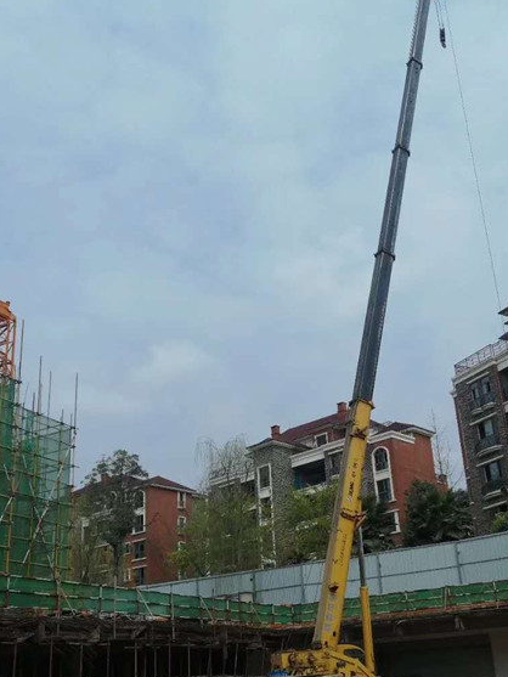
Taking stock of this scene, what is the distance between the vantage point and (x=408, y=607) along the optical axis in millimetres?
26375

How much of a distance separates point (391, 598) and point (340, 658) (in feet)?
36.0

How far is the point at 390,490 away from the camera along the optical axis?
5336cm

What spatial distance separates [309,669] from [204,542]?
2916cm

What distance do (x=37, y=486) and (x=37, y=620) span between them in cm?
747

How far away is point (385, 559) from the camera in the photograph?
32.4 m

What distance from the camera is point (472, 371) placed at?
5046cm

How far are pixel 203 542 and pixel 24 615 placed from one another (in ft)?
94.3

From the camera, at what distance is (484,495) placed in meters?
46.3

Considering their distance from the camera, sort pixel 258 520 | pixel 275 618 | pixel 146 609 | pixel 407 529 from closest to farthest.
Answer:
pixel 146 609, pixel 275 618, pixel 407 529, pixel 258 520

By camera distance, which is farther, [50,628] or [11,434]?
[11,434]

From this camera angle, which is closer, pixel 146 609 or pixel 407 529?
pixel 146 609

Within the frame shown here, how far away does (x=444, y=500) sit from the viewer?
129 ft

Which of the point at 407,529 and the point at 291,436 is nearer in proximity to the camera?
the point at 407,529

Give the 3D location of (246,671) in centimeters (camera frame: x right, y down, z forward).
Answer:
(-29, 1184, 2558)

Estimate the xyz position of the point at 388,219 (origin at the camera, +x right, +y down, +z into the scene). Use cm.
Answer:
(373, -327, 2063)

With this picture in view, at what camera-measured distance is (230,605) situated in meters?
24.8

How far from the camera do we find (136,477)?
5517 centimetres

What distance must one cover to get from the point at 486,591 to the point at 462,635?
2984 mm

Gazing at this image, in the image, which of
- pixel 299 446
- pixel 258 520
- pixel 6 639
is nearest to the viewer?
pixel 6 639

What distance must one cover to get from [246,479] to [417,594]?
25.3 meters

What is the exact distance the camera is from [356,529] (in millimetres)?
18225

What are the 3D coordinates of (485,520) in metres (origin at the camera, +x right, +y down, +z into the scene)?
(14.63, 11.53, 45.44)
